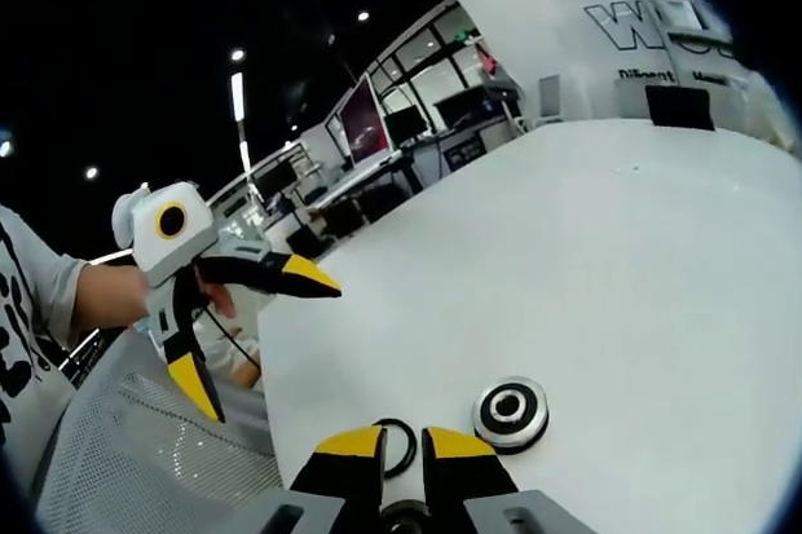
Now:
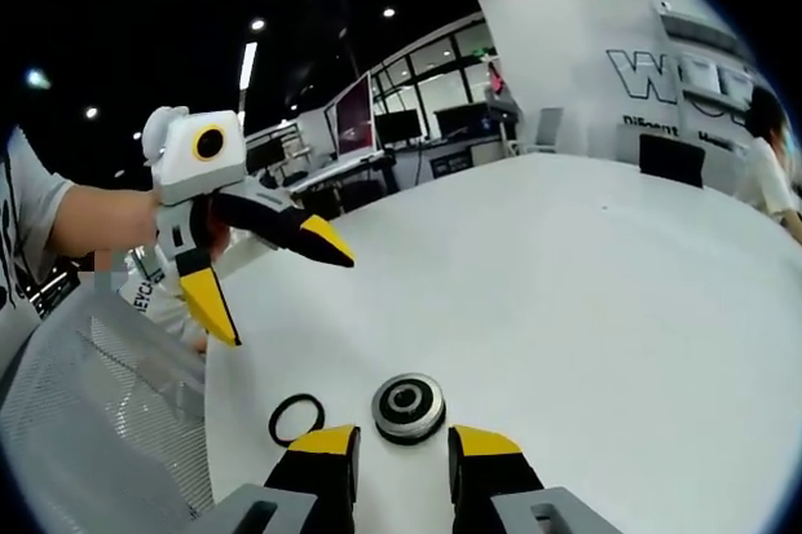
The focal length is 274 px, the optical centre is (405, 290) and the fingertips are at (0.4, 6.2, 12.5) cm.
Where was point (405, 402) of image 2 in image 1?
[509, 410]
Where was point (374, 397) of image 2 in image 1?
[473, 408]
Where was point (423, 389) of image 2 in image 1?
[526, 394]
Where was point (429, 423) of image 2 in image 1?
[535, 430]
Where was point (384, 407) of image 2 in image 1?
[486, 418]
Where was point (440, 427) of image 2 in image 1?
[544, 432]
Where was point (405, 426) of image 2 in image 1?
[511, 435]
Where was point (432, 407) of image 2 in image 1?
[537, 413]
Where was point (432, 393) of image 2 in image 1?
[536, 397]
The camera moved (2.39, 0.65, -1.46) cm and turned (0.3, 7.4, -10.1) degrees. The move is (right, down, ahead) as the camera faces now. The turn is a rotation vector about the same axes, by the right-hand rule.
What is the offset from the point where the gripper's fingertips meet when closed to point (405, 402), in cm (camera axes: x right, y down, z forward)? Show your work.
Same point in image 1: (509, 410)
Lens distortion: too large to triangulate
Depth ~ 14.3 cm
Right of the camera ~ 0.0 cm
Down from the camera ~ 6.2 cm
Offset = (right, down, depth) - fingertips = (0.0, 6.2, 14.3) - (0.4, 6.2, 12.5) = (-0.4, 0.0, 1.8) cm
Between the fingers? no
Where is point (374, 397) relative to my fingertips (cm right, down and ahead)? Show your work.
Same point in image 1: (473, 408)
Lens distortion: too large to triangulate
Depth ~ 15.2 cm
Right of the camera ~ -1.8 cm
Down from the camera ~ 6.3 cm
Offset = (right, down, depth) - fingertips = (-1.8, 6.3, 15.2) - (0.4, 6.2, 12.5) = (-2.2, 0.1, 2.7) cm
Between the fingers? no
